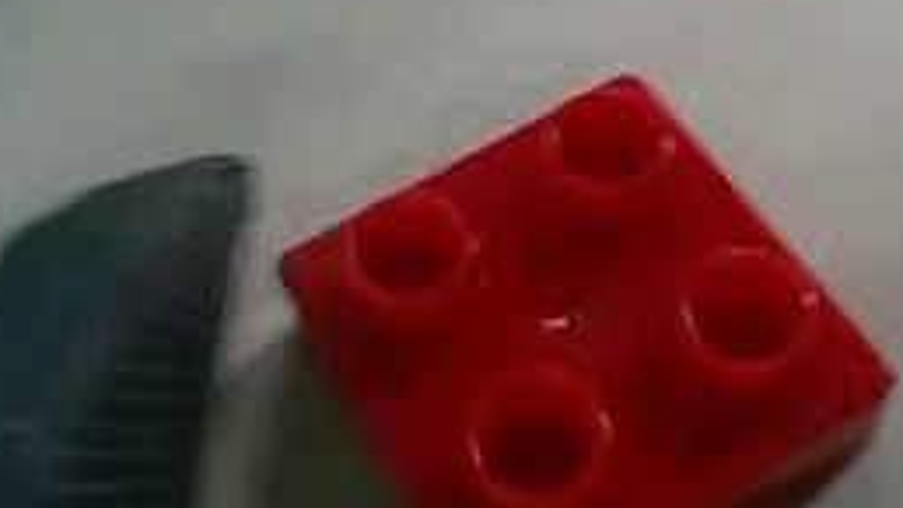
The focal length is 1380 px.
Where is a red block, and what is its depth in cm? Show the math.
Position in the image: (589, 366)
Endpoints: (385, 474), (779, 240)
Apparent size = sqrt((779 - 385)^2 + (474 - 240)^2) = 458 px
Real size ≈ 3.0 cm
Depth = focal length * real size / apparent size = 1380 * 3.0 / 458 = 9.0 cm
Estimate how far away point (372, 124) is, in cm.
11.1
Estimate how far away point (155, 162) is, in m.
0.109
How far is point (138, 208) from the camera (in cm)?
9.0
